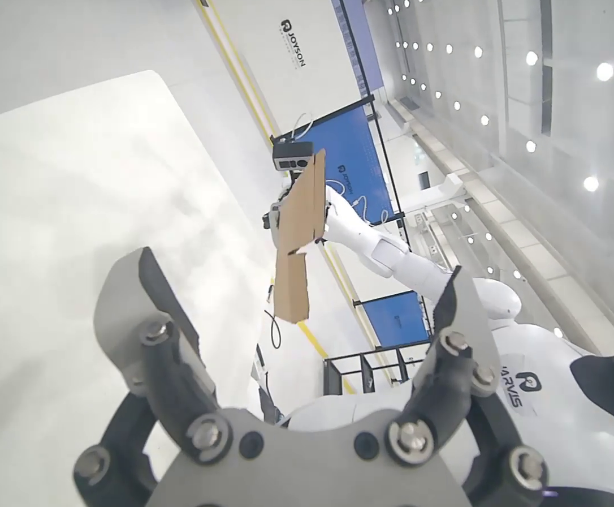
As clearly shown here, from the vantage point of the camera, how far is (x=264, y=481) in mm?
52

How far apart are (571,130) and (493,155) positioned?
170.1 cm

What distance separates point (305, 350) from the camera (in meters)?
2.349

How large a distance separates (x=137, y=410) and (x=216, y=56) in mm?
3067

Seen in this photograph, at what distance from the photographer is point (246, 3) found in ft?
7.709

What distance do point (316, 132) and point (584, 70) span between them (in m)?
3.413

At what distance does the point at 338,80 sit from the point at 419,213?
4.247 meters

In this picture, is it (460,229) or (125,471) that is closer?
(125,471)

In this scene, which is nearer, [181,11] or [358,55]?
[181,11]

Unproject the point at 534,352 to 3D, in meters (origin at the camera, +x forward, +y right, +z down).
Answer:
(0.424, 0.380, 0.165)

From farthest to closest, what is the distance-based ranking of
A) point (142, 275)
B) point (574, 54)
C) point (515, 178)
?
point (515, 178), point (574, 54), point (142, 275)

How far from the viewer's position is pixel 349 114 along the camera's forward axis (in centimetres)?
283.9

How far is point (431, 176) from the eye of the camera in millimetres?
6130

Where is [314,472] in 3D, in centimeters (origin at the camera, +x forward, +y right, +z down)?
(5.3, 0.1, 4.4)

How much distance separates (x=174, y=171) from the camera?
1.812ft

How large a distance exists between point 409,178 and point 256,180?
465.9cm

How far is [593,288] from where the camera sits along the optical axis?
3714 millimetres

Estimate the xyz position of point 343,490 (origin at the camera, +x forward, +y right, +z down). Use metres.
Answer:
(0.050, 0.007, 0.046)

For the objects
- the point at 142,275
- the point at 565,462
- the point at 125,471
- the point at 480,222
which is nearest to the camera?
the point at 125,471

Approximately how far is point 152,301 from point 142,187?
1.534 feet

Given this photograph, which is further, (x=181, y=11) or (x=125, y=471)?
(x=181, y=11)

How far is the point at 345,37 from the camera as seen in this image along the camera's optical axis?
2.529m

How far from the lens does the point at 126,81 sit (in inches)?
18.99
